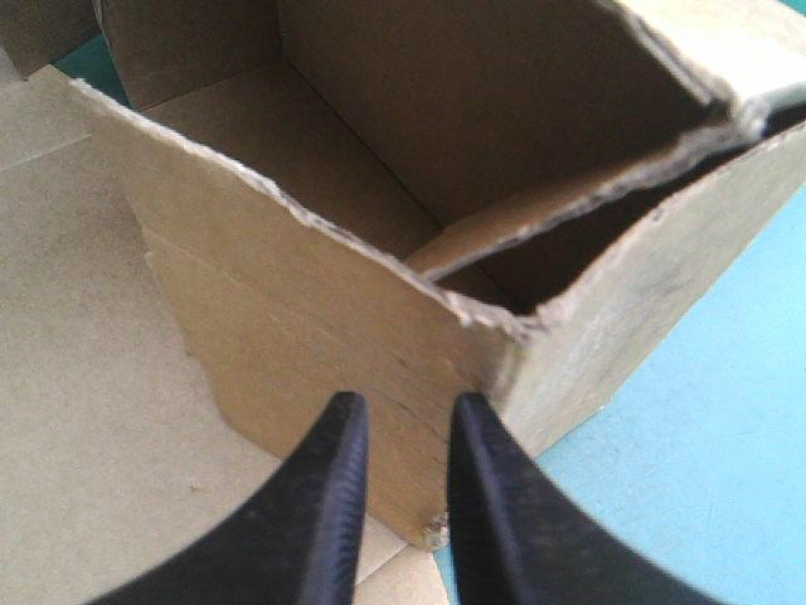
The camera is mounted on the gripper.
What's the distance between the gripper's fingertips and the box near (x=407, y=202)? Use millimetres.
About 216 mm

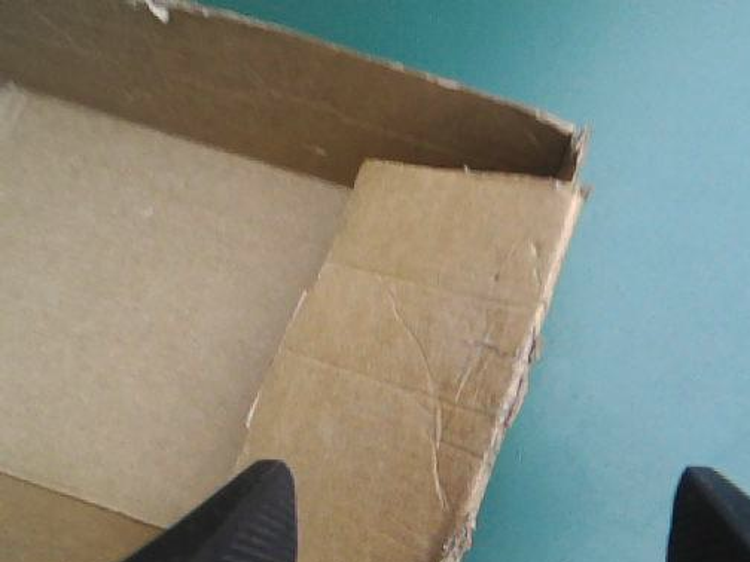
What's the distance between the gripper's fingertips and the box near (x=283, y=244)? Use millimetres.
About 245 mm

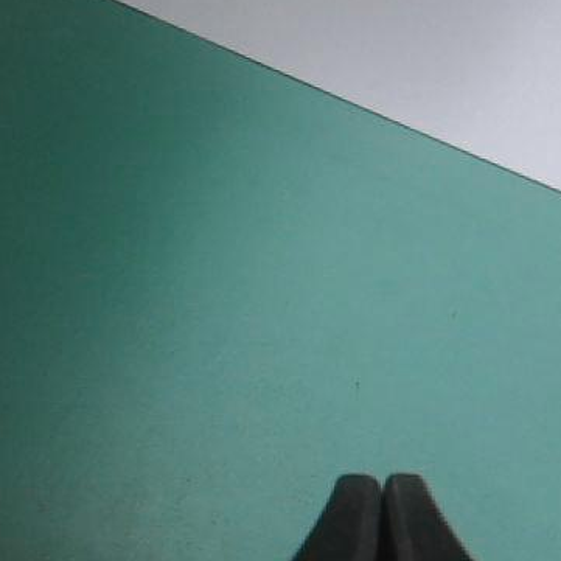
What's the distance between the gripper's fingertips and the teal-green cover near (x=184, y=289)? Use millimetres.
About 399 mm

